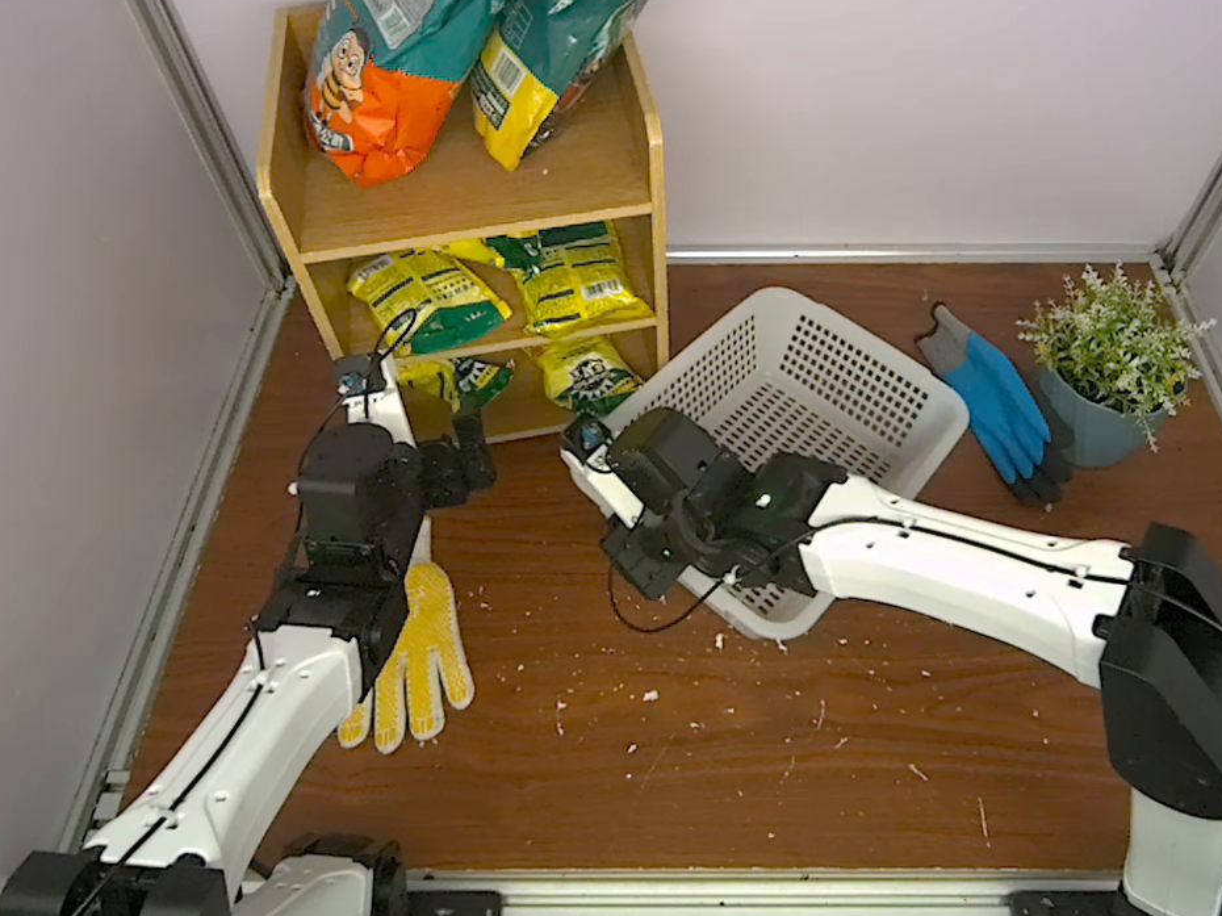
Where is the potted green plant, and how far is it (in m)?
(1116, 360), 0.914 m
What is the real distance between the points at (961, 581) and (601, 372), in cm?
59.0
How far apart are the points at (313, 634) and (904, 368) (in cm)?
63.8
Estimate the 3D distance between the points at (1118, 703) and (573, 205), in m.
0.565
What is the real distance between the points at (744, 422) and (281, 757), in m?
0.624
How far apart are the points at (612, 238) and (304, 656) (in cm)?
54.7
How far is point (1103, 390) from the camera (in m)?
0.923
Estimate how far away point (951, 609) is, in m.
0.539
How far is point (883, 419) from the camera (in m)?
1.028
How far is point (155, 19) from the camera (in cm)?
97.9
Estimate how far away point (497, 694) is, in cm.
88.3
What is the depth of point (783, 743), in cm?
84.8
